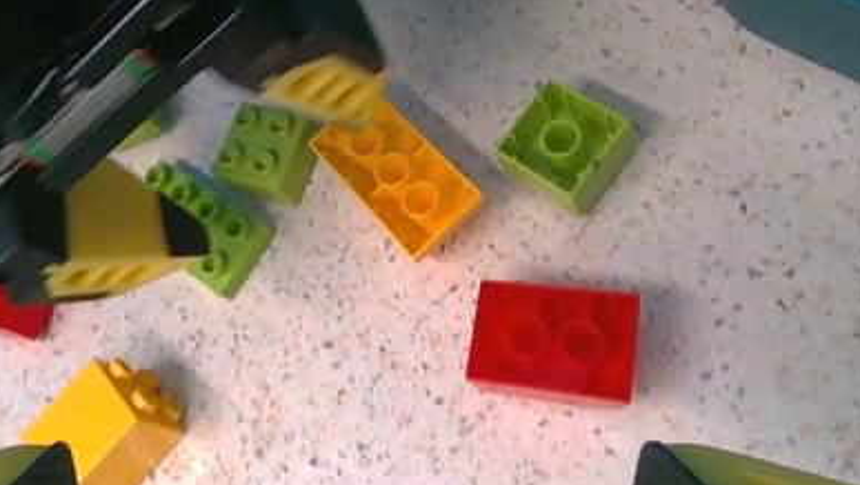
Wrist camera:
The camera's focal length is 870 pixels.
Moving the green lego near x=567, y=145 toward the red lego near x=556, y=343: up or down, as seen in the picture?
down
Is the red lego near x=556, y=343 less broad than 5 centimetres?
yes
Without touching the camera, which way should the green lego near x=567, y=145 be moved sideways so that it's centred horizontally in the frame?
left
